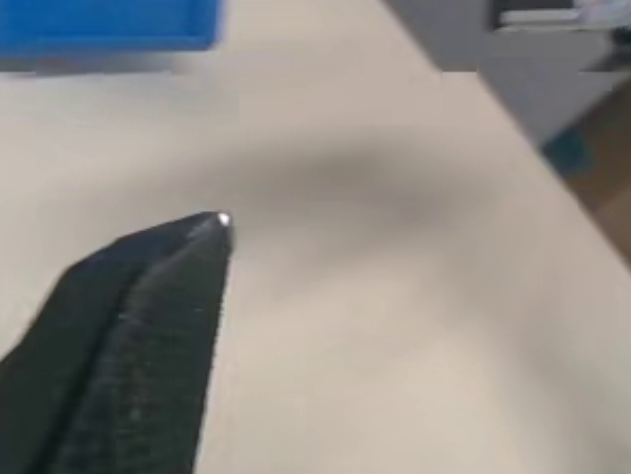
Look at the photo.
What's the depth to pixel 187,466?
0.090 meters
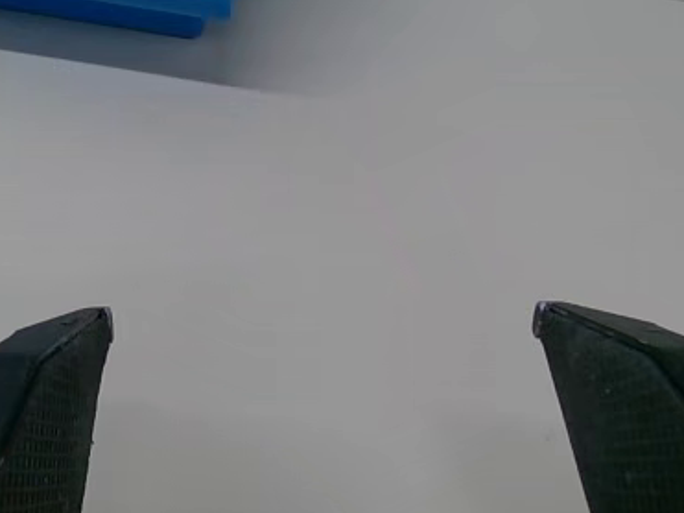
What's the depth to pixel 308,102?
0.211 meters
